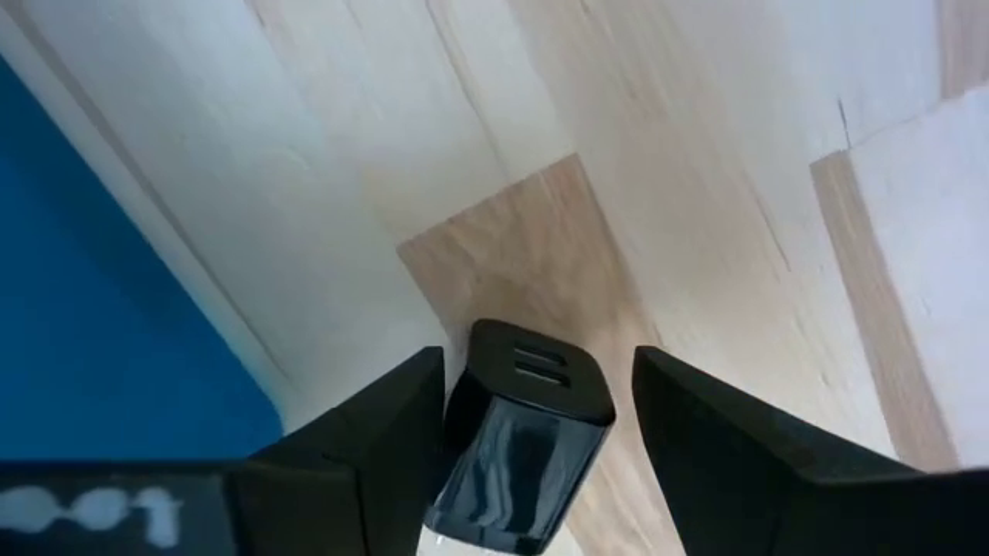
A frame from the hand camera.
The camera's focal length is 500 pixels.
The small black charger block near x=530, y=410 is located 1.6 centimeters from the end effector's fingertips.
